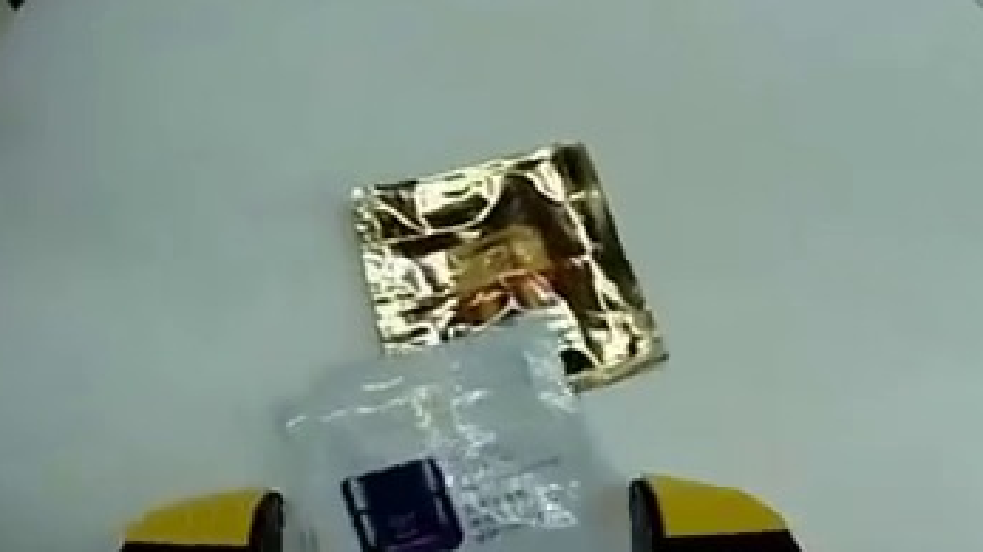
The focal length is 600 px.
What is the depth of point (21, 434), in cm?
13.5
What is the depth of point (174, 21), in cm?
20.4
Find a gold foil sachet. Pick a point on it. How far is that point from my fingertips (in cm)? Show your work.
Where the fingertips would meet: pixel (444, 446), depth: about 12.4 cm
Gold foil sachet: pixel (491, 242), depth: about 15.9 cm
Ahead = object depth - fingertip depth = 15.9 - 12.4 = 3.5 cm
Right of the fingertips: about 1.2 cm
Down from the fingertips: about -4.3 cm
Total distance = sqrt(ahead^2 + right^2 + down^2) = sqrt(3.5^2 + 1.2^2 + (-4.3)^2) = 5.7 cm
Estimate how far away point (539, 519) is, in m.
0.13
